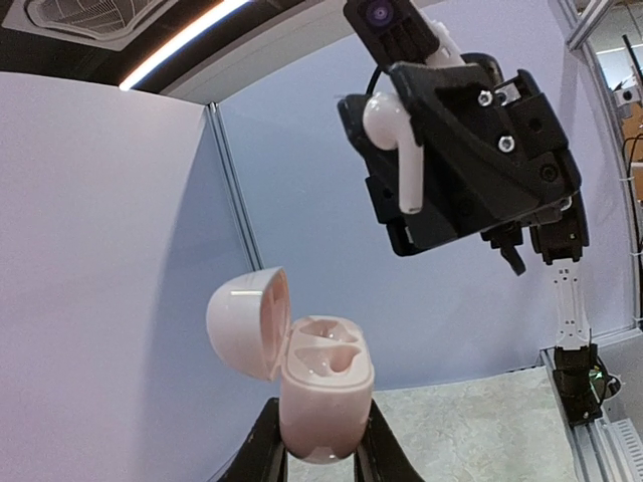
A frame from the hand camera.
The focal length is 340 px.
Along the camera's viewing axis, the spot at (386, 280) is 34.0 inches out.
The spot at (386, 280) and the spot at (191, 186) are 22.3 inches apart.
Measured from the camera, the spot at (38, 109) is 19.1 inches away.
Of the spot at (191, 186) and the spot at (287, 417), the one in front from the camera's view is the spot at (287, 417).
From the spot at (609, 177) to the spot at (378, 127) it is 33.3 inches.
